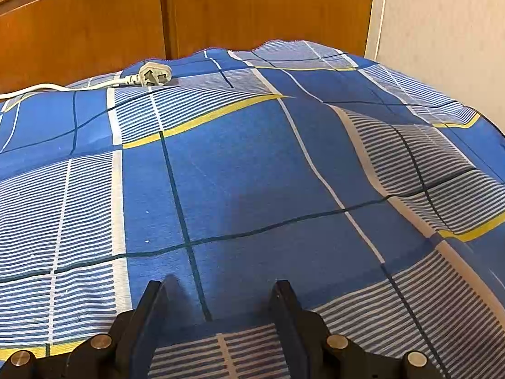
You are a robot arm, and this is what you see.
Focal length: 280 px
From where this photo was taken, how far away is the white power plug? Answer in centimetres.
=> 27.4
